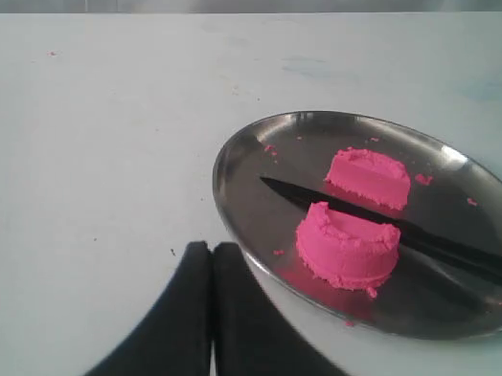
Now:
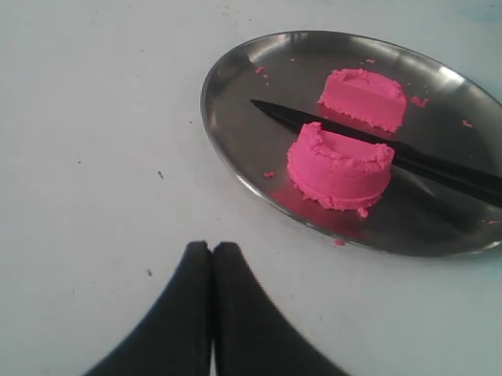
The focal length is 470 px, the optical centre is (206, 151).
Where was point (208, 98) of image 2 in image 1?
[219, 175]
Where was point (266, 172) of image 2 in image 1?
[276, 250]
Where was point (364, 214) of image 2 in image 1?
[373, 294]
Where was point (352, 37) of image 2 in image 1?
[356, 117]
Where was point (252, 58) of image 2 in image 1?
[260, 138]
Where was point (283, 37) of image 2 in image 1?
[289, 117]
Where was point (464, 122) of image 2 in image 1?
[469, 201]
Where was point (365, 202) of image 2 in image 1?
[374, 282]
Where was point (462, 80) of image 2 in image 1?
[464, 160]
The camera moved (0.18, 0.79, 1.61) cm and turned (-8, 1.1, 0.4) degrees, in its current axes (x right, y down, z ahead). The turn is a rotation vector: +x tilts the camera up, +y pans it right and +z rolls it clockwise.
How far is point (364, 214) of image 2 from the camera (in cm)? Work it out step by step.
In image 1: (373, 294)
Lens distortion: small
Corrected for the turn = (373, 294) rotated by (8, -1.1, -0.4) degrees = (359, 223)
Disparity in y = 223 - 214 = 9 px, too small to triangulate
Depth by eye: about 31.2 cm
